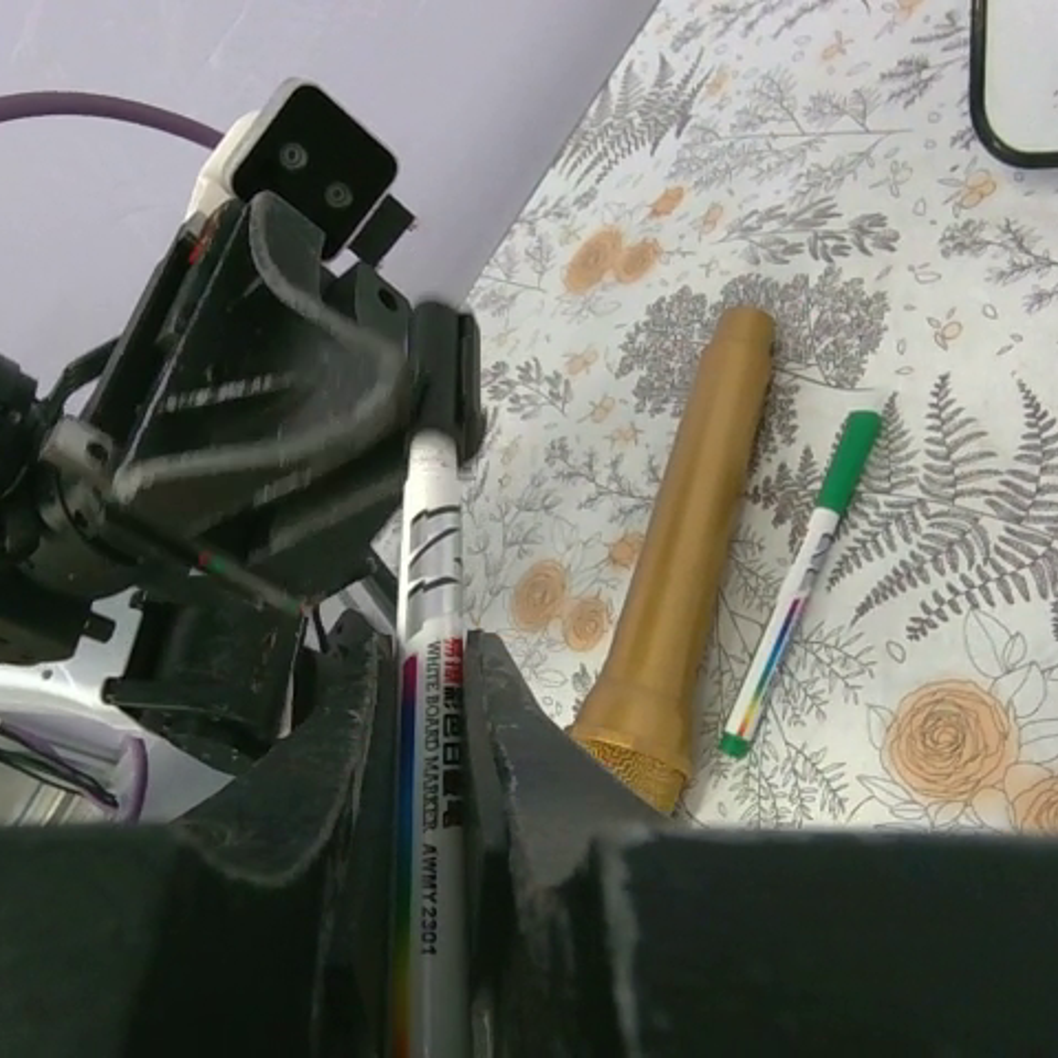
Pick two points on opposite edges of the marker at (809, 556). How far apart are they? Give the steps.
Actual size ≈ 14.0 cm
Edges: (730, 752), (868, 411)
Size in pixels = √((868 - 730)² + (752 - 411)²) = 368 px
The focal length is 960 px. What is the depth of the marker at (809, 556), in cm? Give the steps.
Depth = focal length × actual size / size in pixels = 960 × 14.0 / 368 = 36.5 cm
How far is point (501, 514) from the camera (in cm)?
53.7
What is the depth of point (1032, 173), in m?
0.363
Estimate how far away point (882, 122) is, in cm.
43.6
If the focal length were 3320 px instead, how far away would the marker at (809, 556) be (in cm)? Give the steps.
Depth = focal length × actual size / size in pixels = 3320 × 14.0 / 368 = 126.3 cm
